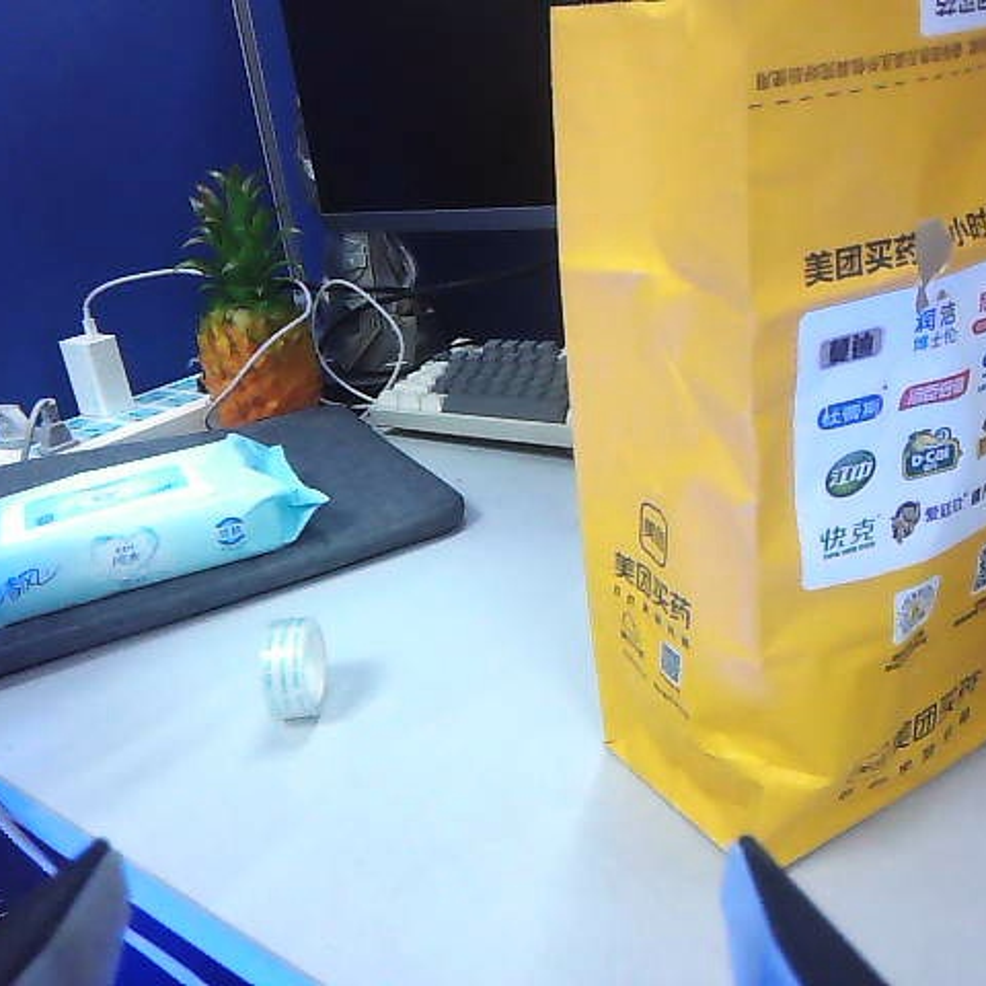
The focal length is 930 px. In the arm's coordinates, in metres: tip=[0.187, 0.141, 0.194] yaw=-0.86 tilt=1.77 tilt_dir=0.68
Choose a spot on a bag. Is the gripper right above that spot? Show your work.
Bag: at (818, 200)
Spot straight below the gripper: below the picture
Offset right in the picture ≈ 0.089 m
Offset up in the picture ≈ 0.168 m
Picture right, in the arm's axes = (cos(yaw), sin(yaw)) = (cos(-0.86), sin(-0.86)) = (0.652, -0.758)
Picture up, in the arm's axes = (-sin(yaw), cos(yaw)) = (0.758, 0.652)
Move = offset right · picture right + offset up · picture up = 0.089 · (0.652, -0.758) + 0.168 · (0.758, 0.652) = (0.185, 0.042) m
New position = tip + move = (0.187, 0.141) + (0.185, 0.042) = (0.372, 0.183) m
Distance to move = √(0.185² + 0.042²) = 0.190 m
Lined up (within 0.02 m)? 0.190 ≥ 0.02, so no
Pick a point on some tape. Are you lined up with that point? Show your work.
Tape: at (292, 658)
Spot straight below the gripper: below the picture
Offset right in the picture ≈ -0.112 m
Offset up in the picture ≈ 0.299 m
Picture right, in the arm's axes = (cos(yaw), sin(yaw)) = (cos(-0.86), sin(-0.86)) = (0.652, -0.758)
Picture up, in the arm's axes = (-sin(yaw), cos(yaw)) = (0.758, 0.652)
Move = offset right · picture right + offset up · picture up = -0.112 · (0.652, -0.758) + 0.299 · (0.758, 0.652) = (0.154, 0.280) m
New position = tip + move = (0.187, 0.141) + (0.154, 0.280) = (0.341, 0.421) m
Distance to move = √(0.154² + 0.280²) = 0.320 m
Lined up (within 0.02 m)? 0.320 ≥ 0.02, so no
